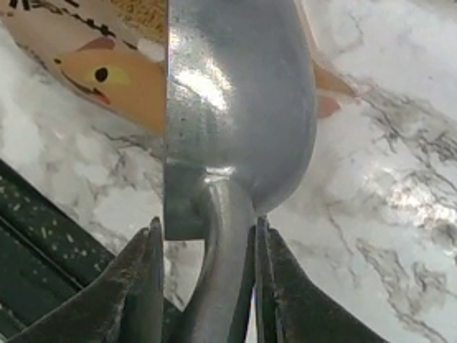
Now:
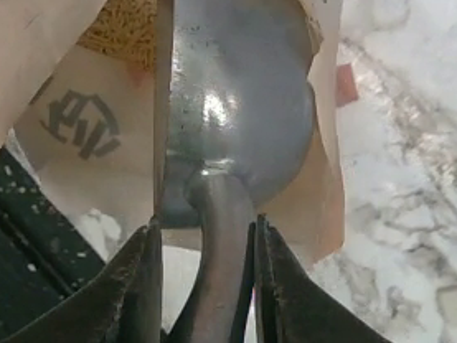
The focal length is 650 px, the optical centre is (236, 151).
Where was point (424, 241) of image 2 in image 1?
[431, 215]
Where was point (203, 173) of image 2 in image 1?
moved
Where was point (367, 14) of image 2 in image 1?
[329, 42]
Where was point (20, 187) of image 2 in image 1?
[82, 245]
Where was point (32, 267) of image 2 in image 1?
hidden
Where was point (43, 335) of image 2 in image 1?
on the gripper
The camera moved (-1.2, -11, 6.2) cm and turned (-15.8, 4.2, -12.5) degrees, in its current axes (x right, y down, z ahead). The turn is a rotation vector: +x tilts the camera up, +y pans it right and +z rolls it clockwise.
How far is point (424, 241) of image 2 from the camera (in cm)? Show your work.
Same point in image 1: (431, 215)
Lens distortion: small
With the camera's turn undone = (431, 215) rotated by (15.8, -4.2, 12.5) degrees = (382, 71)
Parallax in y = 71 − 241 = -170 px
Pixels from centre = 71 − 151 = -80 px
Depth = (focal length × move down − pixels from centre × move ahead) / parallax = (650 × (-11) − (-80) × 6.2) / (-170) = (-7150 − (-496)) / (-170) = -6654 / (-170) = 39.1 cm
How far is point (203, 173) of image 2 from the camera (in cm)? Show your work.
Same point in image 1: it moved, so can't triangulate
Estimated depth ≈ 15.1 cm
